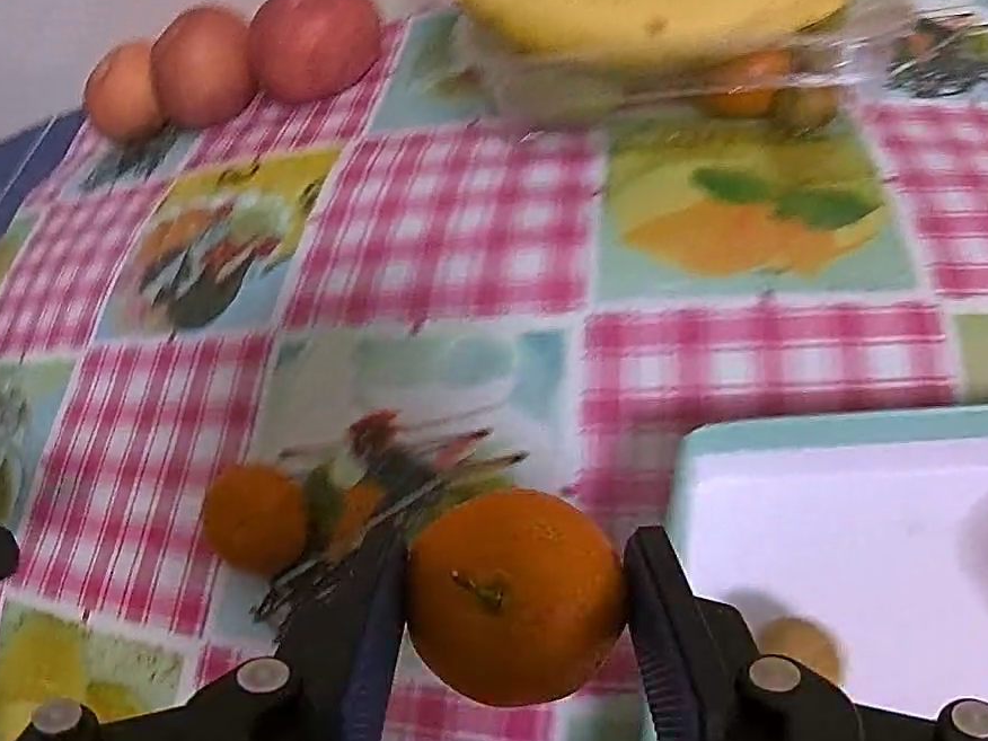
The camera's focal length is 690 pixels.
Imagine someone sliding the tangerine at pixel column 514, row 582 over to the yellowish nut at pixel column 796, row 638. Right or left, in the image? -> right
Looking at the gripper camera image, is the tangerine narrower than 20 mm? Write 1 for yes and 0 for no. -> 0
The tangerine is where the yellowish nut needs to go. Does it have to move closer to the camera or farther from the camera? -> closer
